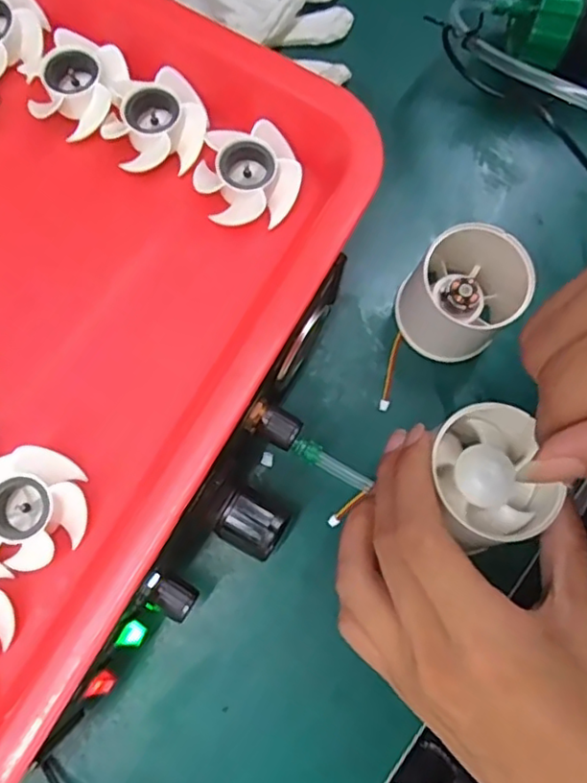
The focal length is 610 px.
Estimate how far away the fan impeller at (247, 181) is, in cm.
25.8
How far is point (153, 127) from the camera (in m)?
0.26
